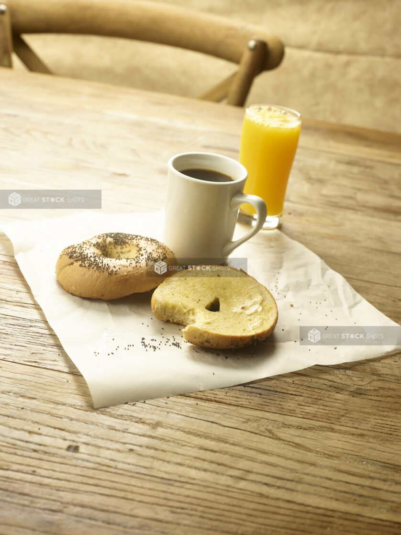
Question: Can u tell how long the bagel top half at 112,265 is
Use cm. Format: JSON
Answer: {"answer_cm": 10.4}

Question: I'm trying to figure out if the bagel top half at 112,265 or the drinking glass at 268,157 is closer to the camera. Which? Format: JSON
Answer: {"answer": "bagel top half"}

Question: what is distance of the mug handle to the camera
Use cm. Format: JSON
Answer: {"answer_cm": 69.2}

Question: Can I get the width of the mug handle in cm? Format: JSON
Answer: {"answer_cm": 3.5}

